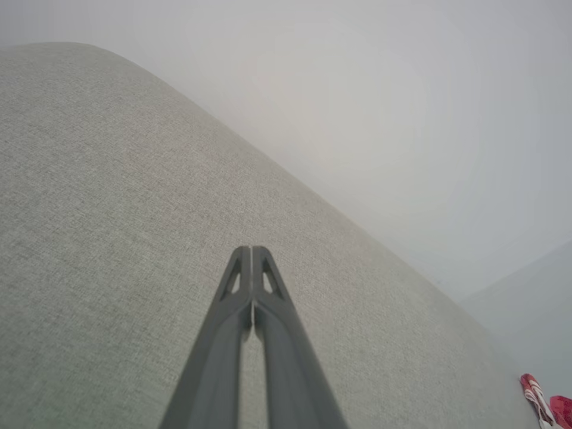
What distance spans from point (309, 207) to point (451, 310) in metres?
0.262

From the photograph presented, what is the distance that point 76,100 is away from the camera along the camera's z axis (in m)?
0.232

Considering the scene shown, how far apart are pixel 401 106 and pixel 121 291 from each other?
0.555 m

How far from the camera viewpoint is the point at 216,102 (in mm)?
548

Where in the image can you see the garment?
[560,408]

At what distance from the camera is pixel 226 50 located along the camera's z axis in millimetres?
499

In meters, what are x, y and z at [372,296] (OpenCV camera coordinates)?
(0.089, 0.086, 0.318)

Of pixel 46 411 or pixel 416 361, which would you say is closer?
pixel 46 411

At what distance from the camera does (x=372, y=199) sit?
0.670 m

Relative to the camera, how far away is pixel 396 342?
0.962 feet

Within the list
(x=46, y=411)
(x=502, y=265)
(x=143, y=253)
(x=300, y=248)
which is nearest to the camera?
(x=46, y=411)

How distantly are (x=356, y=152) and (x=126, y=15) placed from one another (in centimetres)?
49.3

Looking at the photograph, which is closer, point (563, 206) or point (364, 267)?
point (364, 267)

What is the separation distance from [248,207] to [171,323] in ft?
0.452

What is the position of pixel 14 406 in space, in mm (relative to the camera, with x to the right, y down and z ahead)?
(-118, 85, 109)

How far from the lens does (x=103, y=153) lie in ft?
0.697

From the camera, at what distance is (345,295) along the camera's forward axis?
287mm

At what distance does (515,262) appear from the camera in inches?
30.68
